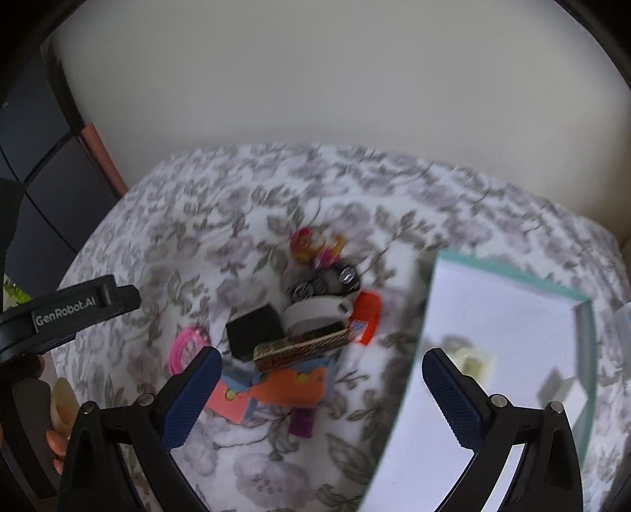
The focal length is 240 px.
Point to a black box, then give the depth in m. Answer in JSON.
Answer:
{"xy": [254, 329], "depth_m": 0.214}

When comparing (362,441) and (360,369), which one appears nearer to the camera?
(362,441)

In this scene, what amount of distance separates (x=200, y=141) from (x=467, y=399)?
81.3 cm

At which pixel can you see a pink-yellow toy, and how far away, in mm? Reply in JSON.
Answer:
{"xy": [316, 244], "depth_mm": 256}

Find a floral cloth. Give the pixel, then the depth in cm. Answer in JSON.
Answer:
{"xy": [221, 221], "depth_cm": 35.5}

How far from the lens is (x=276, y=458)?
0.169 metres

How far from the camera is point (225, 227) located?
1.134ft

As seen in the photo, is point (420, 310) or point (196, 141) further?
point (196, 141)

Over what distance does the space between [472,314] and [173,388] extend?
250mm

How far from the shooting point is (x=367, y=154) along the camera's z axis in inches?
15.41

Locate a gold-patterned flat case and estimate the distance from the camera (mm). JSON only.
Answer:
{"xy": [304, 347], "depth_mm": 191}

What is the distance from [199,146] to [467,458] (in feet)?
2.928

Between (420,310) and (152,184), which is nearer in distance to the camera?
(420,310)

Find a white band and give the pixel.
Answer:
[316,311]

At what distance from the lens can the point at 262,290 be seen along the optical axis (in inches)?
10.62

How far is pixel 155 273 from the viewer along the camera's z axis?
12.57 inches

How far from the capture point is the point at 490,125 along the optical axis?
267 millimetres

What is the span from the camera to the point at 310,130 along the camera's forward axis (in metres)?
0.439

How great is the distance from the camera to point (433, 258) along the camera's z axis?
25.5cm

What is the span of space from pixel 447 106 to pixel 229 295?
0.438 m

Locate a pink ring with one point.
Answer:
(185, 349)

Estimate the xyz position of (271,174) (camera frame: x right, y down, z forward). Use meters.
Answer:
(-0.088, -0.187, 0.406)

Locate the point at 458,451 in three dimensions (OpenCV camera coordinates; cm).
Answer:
(11.9, 15.0, 14.3)
